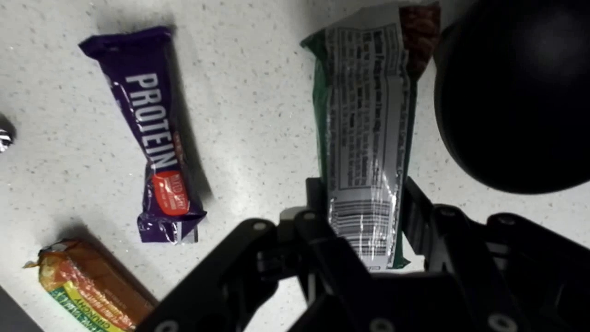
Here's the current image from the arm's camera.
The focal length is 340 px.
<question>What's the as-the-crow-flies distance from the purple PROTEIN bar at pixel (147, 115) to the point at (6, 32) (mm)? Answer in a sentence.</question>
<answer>The distance from the purple PROTEIN bar at pixel (147, 115) to the point at (6, 32) is 101 mm.</answer>
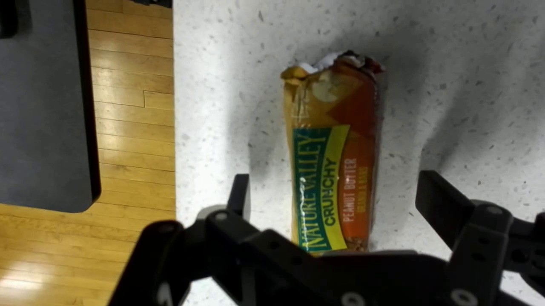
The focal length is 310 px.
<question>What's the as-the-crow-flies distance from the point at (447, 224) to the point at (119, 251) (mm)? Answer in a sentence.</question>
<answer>The distance from the point at (447, 224) to the point at (119, 251) is 1495 mm.</answer>
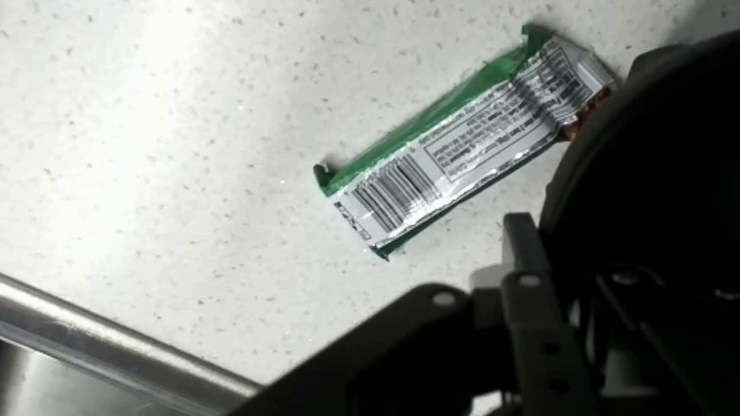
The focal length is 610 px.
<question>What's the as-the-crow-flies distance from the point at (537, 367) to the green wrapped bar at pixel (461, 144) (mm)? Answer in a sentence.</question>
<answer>The distance from the point at (537, 367) to the green wrapped bar at pixel (461, 144) is 161 mm.</answer>
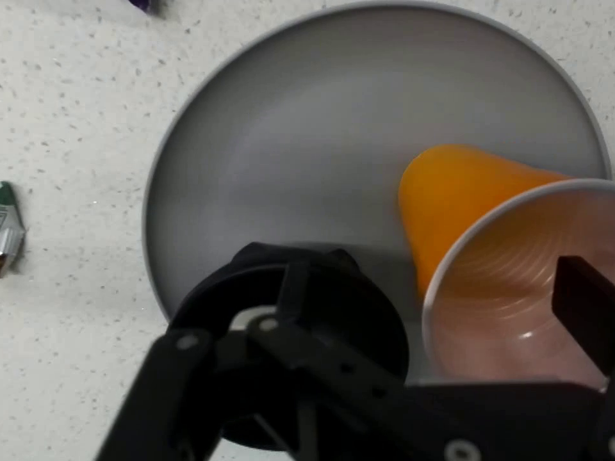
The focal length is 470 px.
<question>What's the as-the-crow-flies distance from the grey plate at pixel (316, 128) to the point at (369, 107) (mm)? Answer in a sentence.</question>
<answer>The distance from the grey plate at pixel (316, 128) to the point at (369, 107) is 30 mm.</answer>
